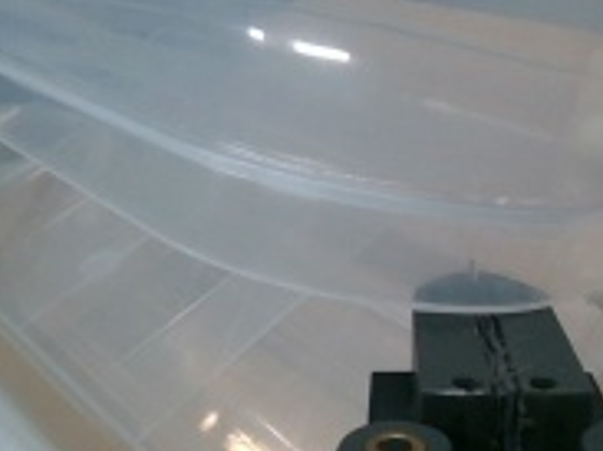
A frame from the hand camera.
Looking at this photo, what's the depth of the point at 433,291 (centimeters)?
I'd estimate 10.2 centimeters.
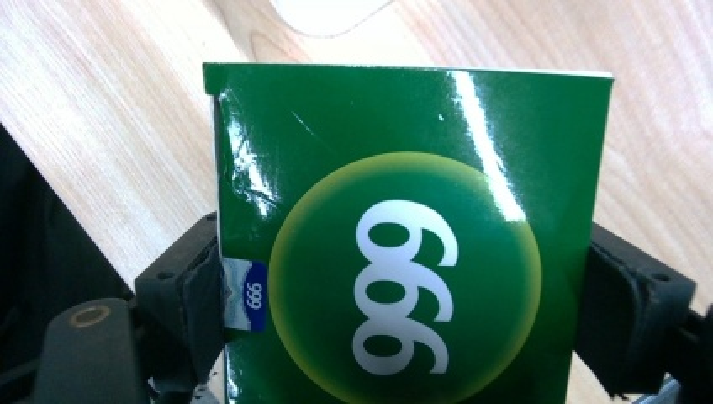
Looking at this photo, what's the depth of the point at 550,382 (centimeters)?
I'd estimate 7.8 centimeters.
